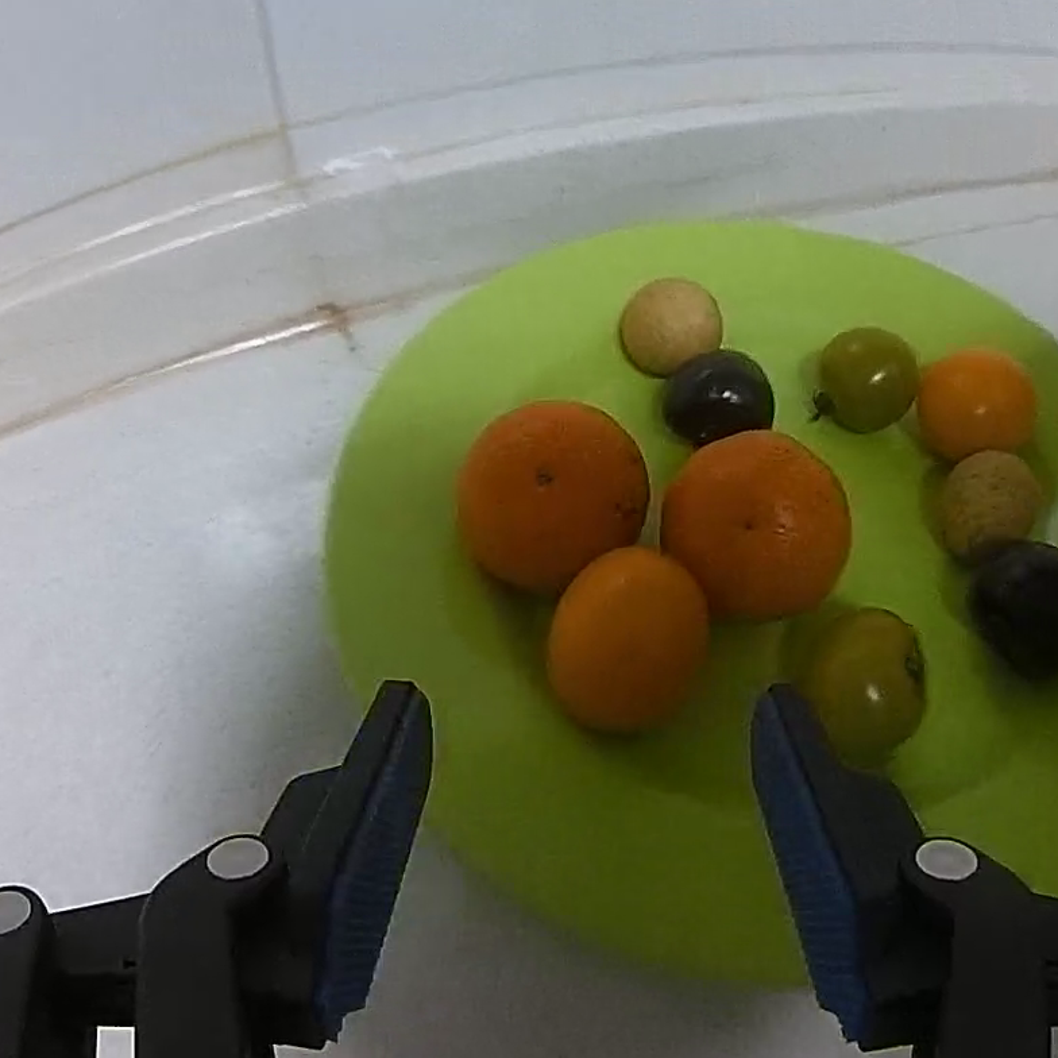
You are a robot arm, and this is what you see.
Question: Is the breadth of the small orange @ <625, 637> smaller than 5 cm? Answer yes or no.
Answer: Yes

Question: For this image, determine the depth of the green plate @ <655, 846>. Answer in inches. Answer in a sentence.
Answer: The estimated depth of the green plate @ <655, 846> from the camera is 5.4 in.

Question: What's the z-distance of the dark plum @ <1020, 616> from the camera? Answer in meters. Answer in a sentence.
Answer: Measured from the camera, the dark plum @ <1020, 616> is 0.154 m away.

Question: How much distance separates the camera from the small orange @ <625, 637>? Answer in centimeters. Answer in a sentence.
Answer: The distance between the lens and the small orange @ <625, 637> is 14.4 cm.

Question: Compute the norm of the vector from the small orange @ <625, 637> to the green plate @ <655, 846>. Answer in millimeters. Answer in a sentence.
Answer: The segment joining the small orange @ <625, 637> and the green plate @ <655, 846> has a length of 38 mm.

